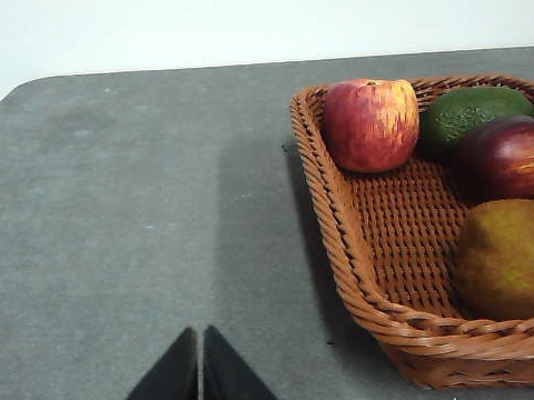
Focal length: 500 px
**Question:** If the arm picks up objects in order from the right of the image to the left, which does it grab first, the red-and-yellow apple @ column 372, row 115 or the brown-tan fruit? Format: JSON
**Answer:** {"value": "the brown-tan fruit"}

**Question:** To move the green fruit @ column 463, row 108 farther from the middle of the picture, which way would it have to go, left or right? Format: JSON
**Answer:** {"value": "right"}

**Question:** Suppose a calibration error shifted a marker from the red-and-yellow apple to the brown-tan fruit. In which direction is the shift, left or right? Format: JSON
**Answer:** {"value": "right"}

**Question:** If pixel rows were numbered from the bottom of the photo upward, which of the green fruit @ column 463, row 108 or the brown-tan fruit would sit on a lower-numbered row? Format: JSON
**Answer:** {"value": "the brown-tan fruit"}

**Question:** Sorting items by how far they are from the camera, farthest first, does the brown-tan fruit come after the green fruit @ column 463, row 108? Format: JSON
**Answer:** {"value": "yes"}

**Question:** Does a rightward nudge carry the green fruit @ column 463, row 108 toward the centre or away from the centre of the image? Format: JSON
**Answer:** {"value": "away from the centre"}

